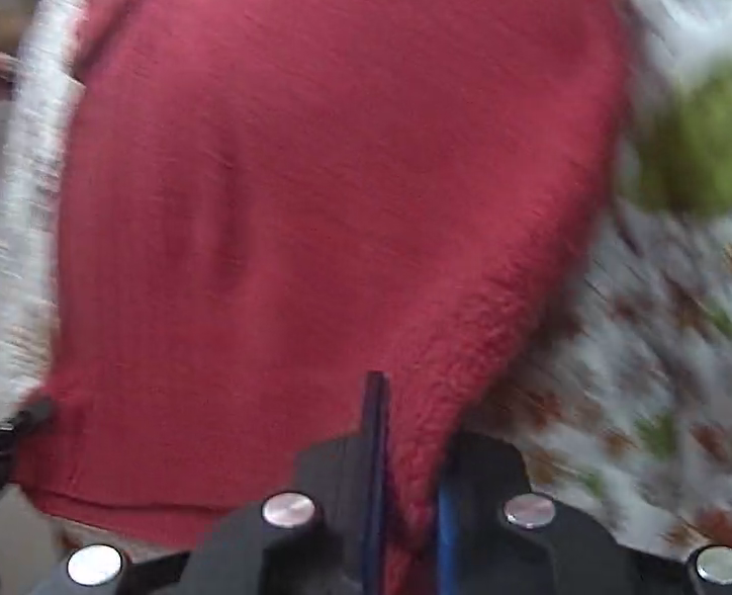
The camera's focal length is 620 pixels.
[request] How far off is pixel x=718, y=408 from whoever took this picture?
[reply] 109 millimeters
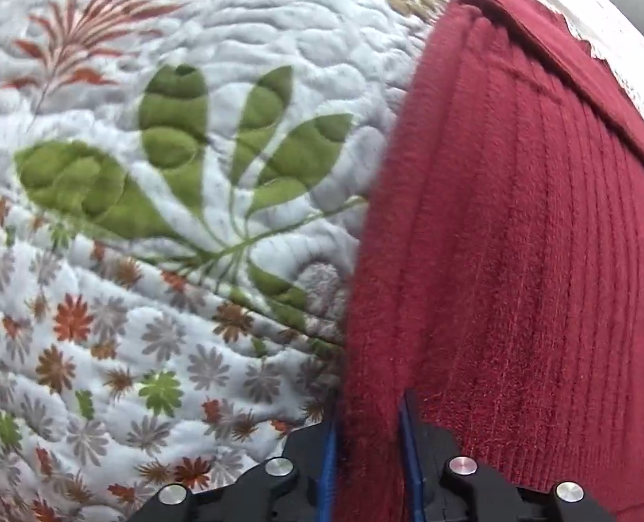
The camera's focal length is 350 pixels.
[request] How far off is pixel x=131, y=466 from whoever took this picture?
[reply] 81 millimeters
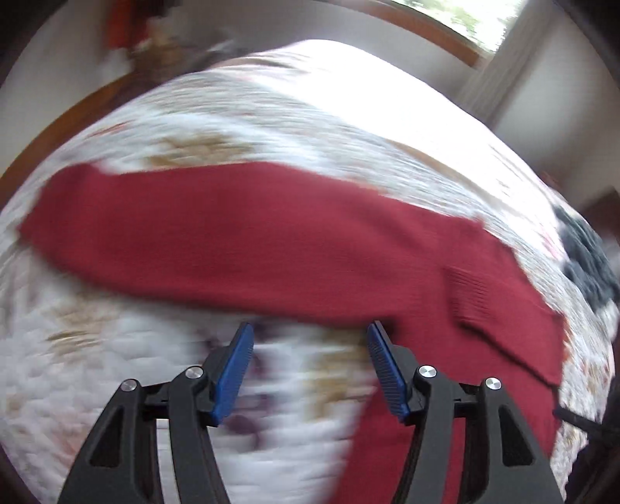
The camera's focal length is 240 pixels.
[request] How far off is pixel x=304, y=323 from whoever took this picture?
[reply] 175 millimeters
